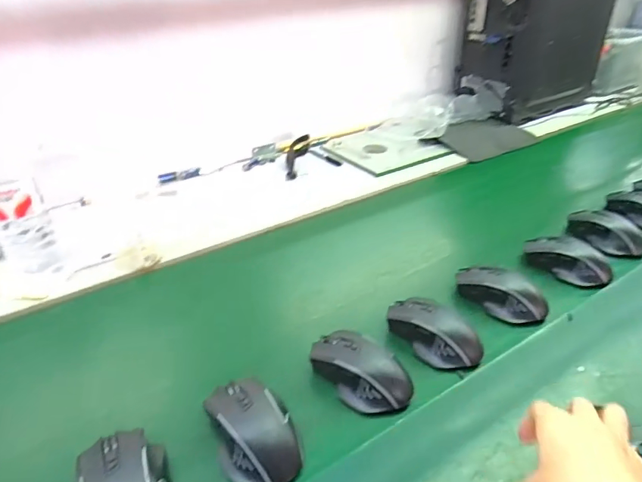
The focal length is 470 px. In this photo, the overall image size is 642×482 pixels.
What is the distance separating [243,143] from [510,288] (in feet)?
2.131

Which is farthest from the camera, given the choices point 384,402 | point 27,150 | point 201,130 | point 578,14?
point 578,14

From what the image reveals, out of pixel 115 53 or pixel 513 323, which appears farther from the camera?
pixel 115 53

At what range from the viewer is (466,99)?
122.5 centimetres

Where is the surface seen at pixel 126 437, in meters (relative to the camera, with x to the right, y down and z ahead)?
(-0.176, 0.177, 0.421)

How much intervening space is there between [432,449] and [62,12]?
834 mm

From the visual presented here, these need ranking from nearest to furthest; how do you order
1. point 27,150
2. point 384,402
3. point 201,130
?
point 384,402, point 27,150, point 201,130

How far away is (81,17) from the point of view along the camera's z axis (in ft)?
2.530

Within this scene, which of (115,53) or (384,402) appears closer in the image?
(384,402)

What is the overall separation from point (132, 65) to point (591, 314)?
0.838 meters

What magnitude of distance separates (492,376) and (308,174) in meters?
0.578

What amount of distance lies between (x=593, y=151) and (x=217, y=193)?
47.50 inches

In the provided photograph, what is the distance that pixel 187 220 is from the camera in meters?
0.804

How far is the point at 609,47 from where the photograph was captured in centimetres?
139.0

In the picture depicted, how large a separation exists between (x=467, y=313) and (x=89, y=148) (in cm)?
71.8

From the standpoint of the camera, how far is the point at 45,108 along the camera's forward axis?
2.602ft

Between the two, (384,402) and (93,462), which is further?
(384,402)

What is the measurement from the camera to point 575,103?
4.120ft

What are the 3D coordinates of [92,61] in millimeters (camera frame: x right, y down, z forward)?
(-398, -311, 806)

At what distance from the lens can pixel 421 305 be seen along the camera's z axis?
21.92 inches

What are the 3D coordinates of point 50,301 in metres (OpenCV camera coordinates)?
(-0.363, 0.082, 0.625)

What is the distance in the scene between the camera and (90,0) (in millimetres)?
769

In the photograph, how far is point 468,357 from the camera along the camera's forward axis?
0.514m
